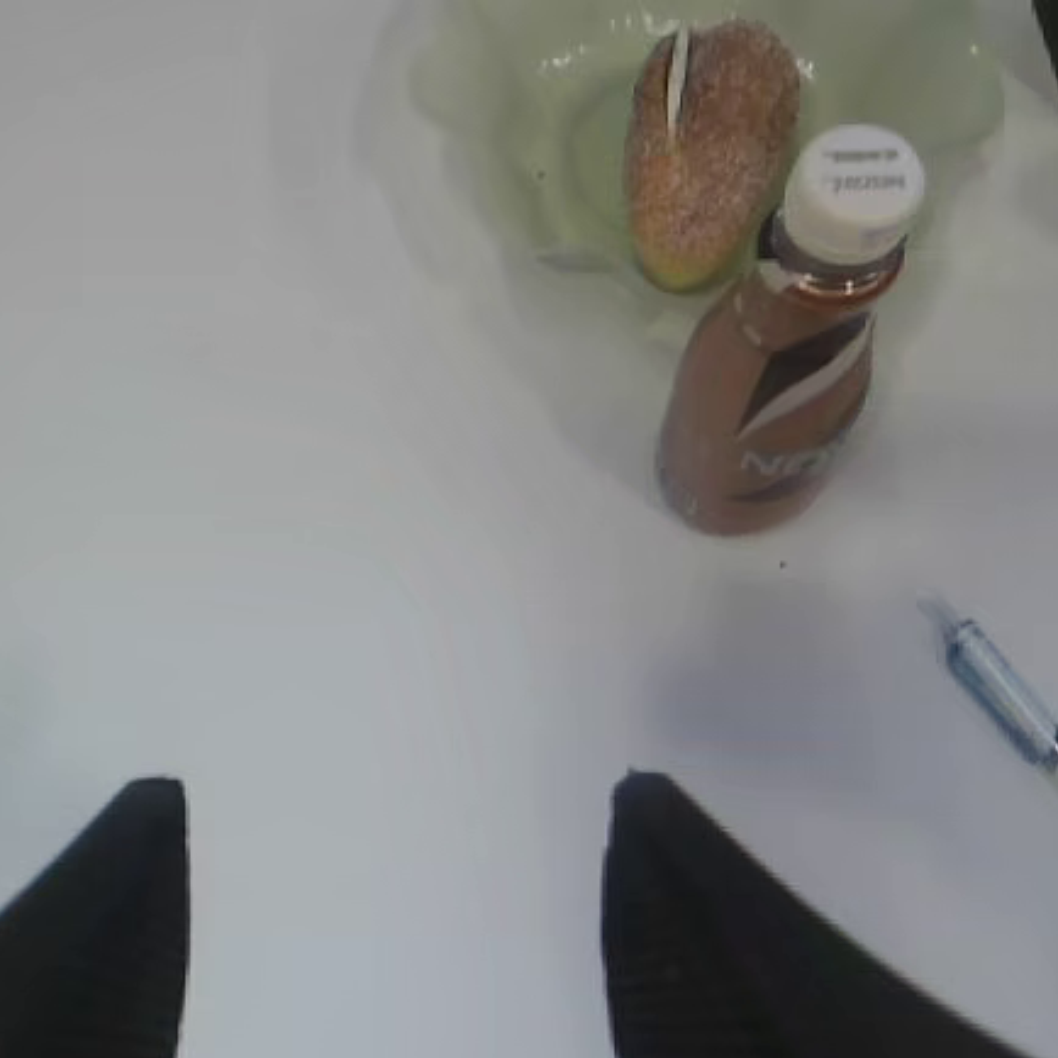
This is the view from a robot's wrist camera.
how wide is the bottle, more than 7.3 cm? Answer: no
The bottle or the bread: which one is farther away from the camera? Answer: the bread
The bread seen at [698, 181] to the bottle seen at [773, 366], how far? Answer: 12.4 cm
